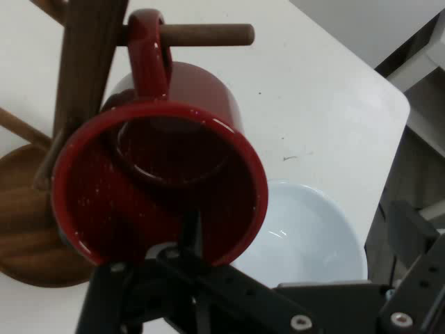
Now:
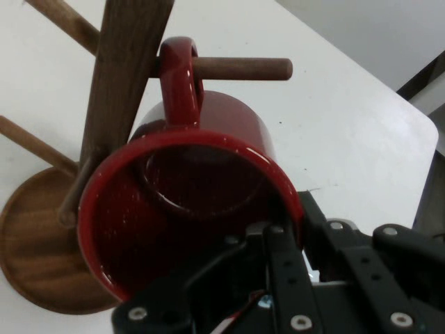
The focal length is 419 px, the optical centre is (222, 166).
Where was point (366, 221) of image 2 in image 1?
[336, 188]
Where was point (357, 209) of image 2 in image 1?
[329, 176]
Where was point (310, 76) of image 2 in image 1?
[289, 49]
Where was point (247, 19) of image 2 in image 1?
out of view
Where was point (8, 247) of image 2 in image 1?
out of view
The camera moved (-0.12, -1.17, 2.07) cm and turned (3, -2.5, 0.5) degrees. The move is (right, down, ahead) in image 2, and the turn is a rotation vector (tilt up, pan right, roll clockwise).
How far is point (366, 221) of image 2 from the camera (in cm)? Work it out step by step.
In image 1: (336, 188)
Lens distortion: small
Without the rotation = (336, 188) rotated by (-3, 2.5, -0.5) degrees = (357, 209)
Parallax in y = 209 - 221 = -12 px
Pixels from centre = 209 - 166 = 43 px
Depth = (focal length · move down - pixels from centre · move ahead) / parallax = (419 · (-1.17) - 43 · 2.07) / (-12) = (-490.23 - 89.01) / (-12) = -579.24 / (-12) = 48.3 cm
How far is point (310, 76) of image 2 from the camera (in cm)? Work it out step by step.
In image 1: (289, 49)
Lens distortion: small
Without the rotation = (289, 49) rotated by (-3, 2.5, -0.5) degrees = (306, 71)
Parallax in y = 71 - 76 = -5 px, too small to triangulate
Depth ≈ 56.3 cm
